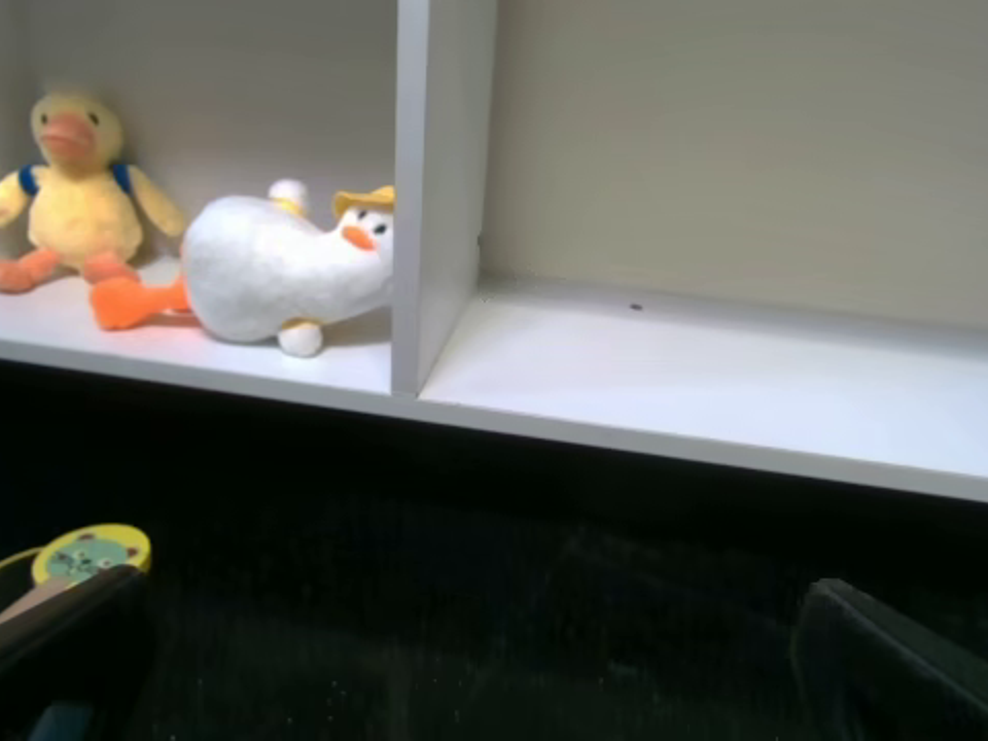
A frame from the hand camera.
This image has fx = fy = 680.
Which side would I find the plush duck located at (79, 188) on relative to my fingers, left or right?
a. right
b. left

b. left

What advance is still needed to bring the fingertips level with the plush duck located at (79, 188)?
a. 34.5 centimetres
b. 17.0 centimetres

a. 34.5 centimetres

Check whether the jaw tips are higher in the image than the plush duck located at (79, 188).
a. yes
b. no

b. no

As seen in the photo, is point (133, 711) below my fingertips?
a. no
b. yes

b. yes

